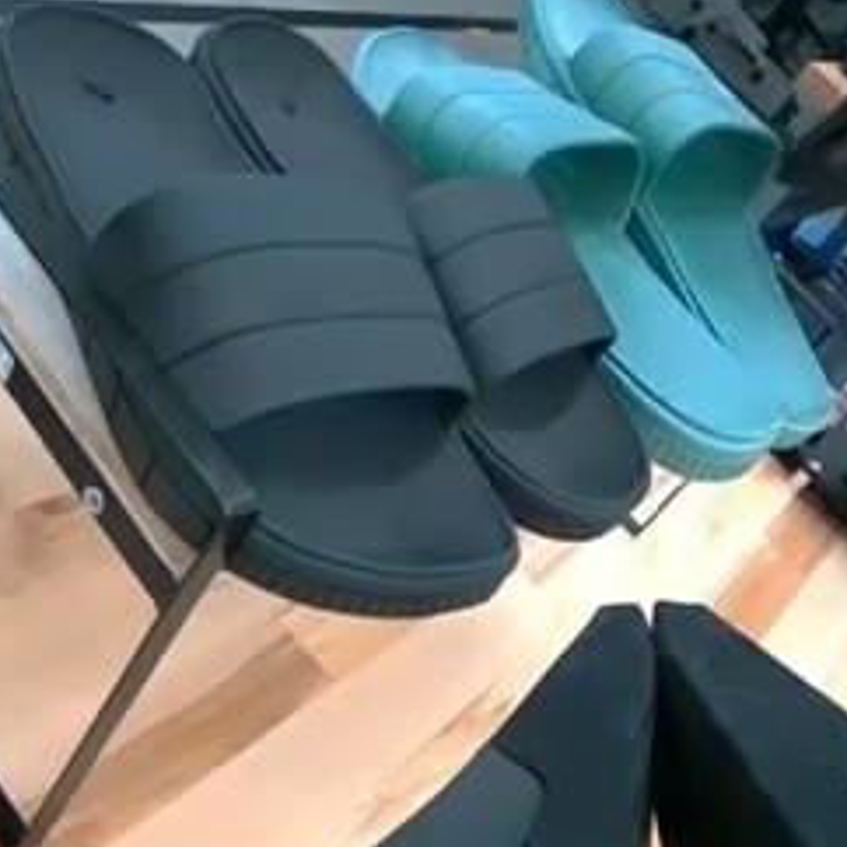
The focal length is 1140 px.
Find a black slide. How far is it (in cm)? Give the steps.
Location: (246, 285)
Opposite edges: (95, 377), (411, 234)
Span in pixels = sqrt((411 - 95)**2 + (377 - 234)**2) = 347 px
True span ~ 9.7 cm
Distance = focal length * true span / span in pixels = 1140 * 9.7 / 347 = 31.9 cm
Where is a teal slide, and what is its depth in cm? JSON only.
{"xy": [481, 124], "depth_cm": 43.5}
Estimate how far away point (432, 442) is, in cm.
33.2
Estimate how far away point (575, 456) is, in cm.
38.2
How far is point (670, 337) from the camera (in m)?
0.454
